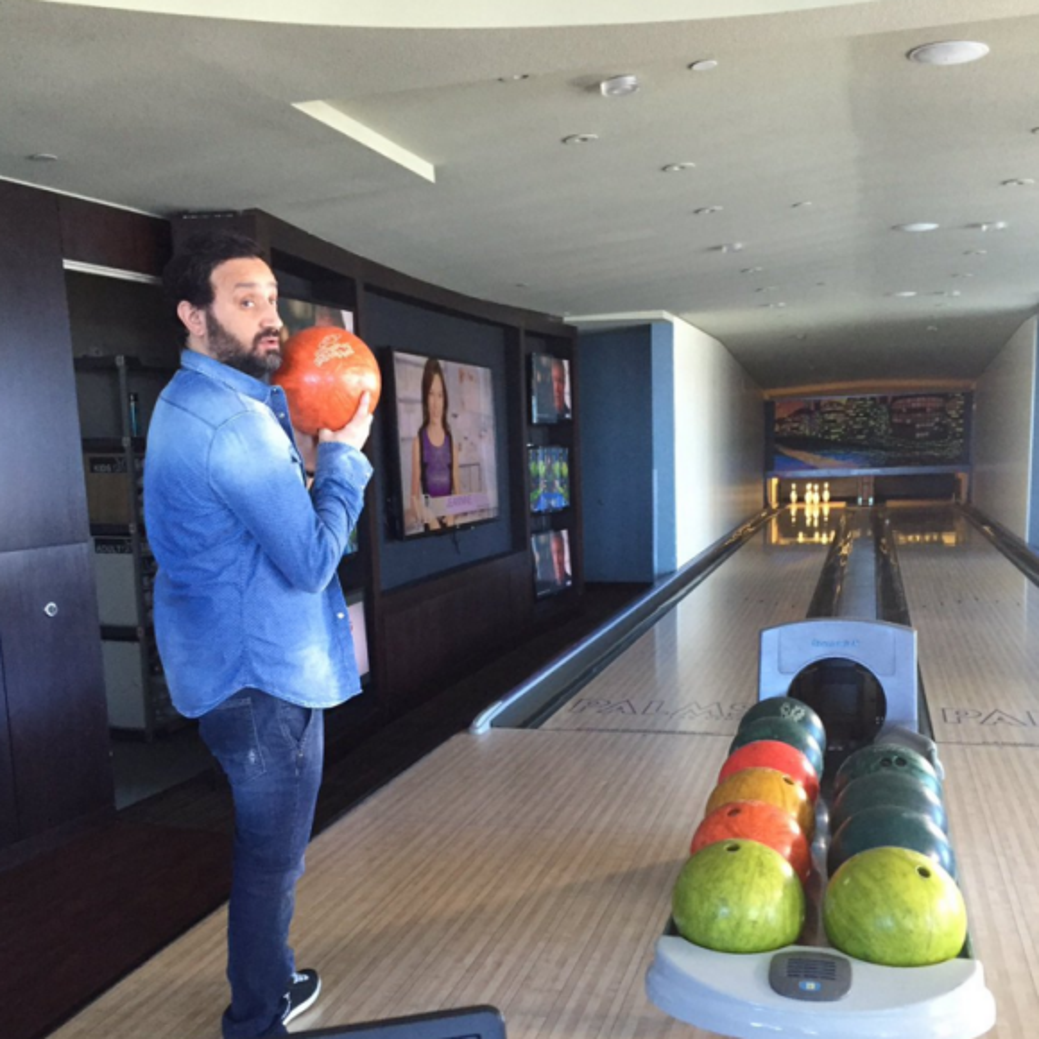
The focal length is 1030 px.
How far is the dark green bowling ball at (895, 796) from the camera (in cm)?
172.4
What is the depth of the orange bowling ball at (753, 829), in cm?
158.7
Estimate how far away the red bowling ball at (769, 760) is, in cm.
189.2
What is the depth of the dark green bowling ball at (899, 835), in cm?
155.3
